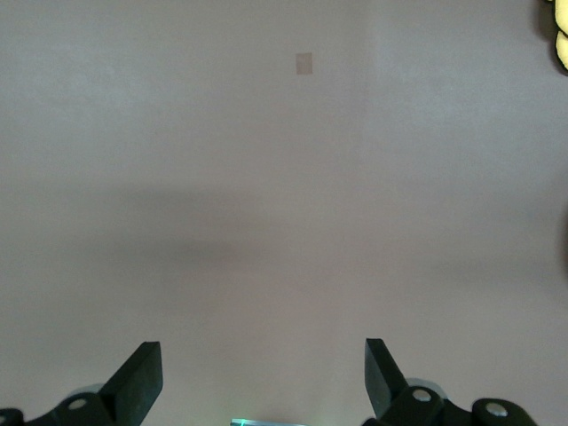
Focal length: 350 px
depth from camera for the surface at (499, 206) About 21.0 in
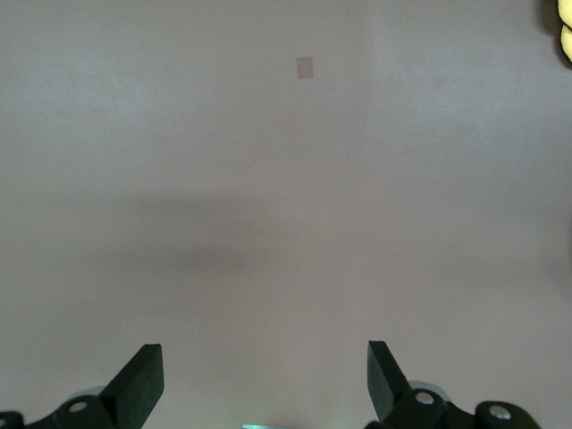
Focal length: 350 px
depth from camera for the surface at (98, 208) About 23.0 in
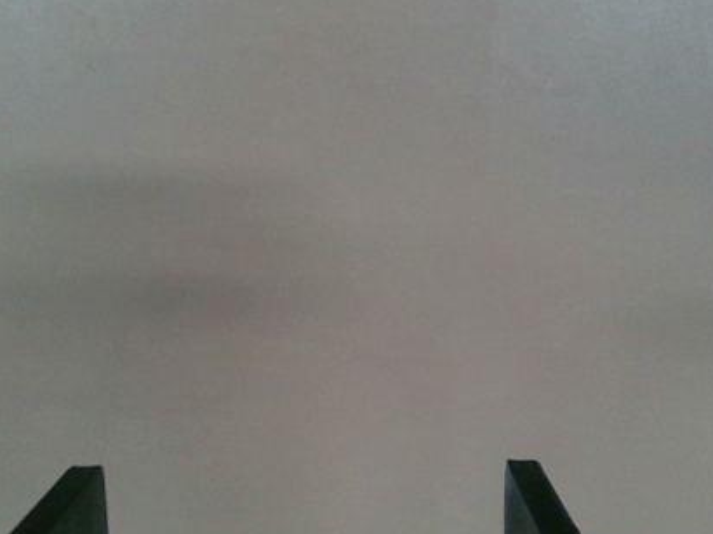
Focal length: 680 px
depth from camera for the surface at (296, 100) About 20.9 in
